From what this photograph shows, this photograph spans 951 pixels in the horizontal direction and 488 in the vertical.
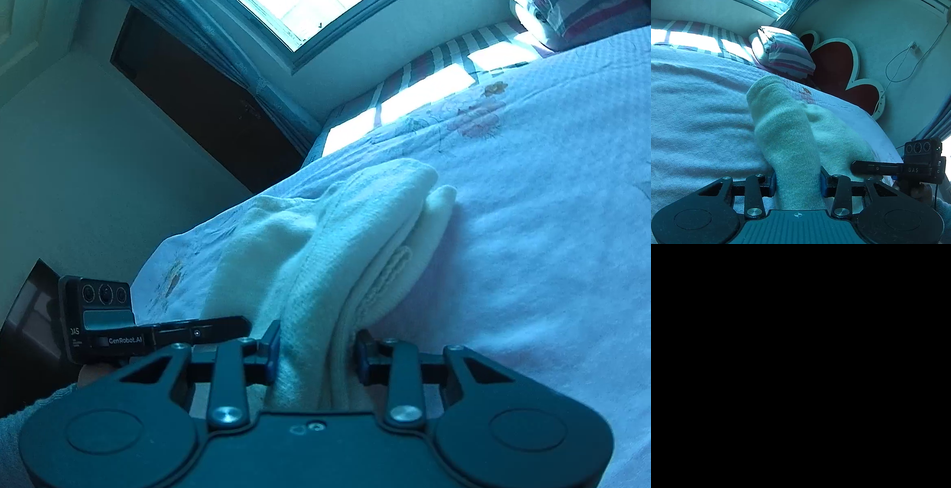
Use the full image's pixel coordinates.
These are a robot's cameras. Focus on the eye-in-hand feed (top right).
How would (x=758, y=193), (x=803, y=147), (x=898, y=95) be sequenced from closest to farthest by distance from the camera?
(x=758, y=193)
(x=803, y=147)
(x=898, y=95)

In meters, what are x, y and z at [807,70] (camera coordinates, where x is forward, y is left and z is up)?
(1.322, -0.063, 0.479)

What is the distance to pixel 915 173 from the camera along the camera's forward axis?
17.4 centimetres

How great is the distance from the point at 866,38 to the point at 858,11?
1.411 ft

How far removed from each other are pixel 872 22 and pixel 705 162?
5.741 feet

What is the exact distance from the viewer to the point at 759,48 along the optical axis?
3.883 feet

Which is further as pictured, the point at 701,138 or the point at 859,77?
the point at 859,77

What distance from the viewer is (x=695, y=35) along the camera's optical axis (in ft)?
2.680

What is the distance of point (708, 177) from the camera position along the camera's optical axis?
0.349 feet

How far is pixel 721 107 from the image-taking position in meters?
0.174

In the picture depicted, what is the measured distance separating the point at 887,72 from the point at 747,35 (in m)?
1.522

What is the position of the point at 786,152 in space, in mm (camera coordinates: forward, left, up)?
(124, 12, -25)

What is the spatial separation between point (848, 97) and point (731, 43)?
45.24 inches

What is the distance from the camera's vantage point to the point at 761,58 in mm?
1128

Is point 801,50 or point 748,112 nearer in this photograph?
point 748,112

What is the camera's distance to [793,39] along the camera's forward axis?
1282 millimetres

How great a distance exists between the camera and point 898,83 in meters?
1.050
